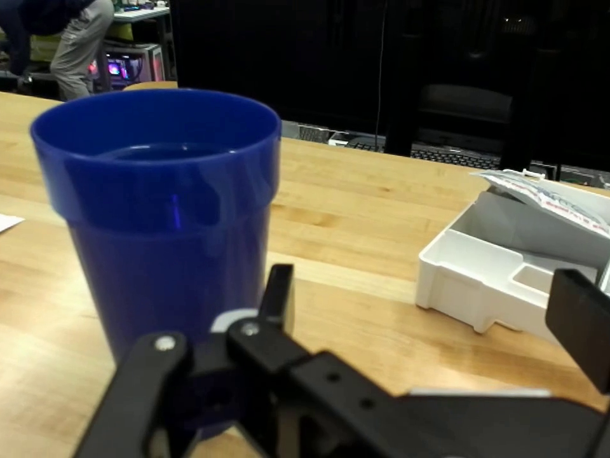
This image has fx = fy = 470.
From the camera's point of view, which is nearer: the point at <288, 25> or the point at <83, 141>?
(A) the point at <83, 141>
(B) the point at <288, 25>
(A) the point at <83, 141>
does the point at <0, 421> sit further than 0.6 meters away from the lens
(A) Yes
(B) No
(B) No
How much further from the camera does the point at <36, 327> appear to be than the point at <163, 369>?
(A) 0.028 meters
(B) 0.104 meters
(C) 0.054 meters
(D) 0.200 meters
(D) 0.200 meters
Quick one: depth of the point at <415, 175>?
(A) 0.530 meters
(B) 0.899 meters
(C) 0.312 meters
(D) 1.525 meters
(A) 0.530 meters
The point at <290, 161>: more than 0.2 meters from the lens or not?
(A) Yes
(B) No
(A) Yes
